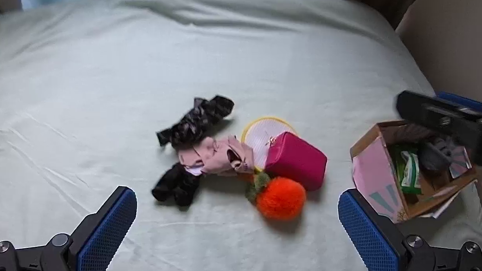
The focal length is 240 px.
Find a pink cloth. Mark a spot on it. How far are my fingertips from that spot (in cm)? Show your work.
Where the fingertips would meet: at (237, 185), depth ≈ 13.1 cm
Pink cloth: at (226, 156), depth ≈ 34.9 cm
Ahead = object depth − fingertip depth = 34.9 − 13.1 = 21.8 cm
Right of the fingertips ≈ -1.6 cm
Down from the fingertips ≈ 1.3 cm
Distance = √(ahead² + right² + down²) = √(21.8² + (-1.6)² + 1.3²) = 21.9 cm
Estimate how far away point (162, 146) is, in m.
0.39
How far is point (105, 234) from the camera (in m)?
0.08
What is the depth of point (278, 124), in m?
0.43
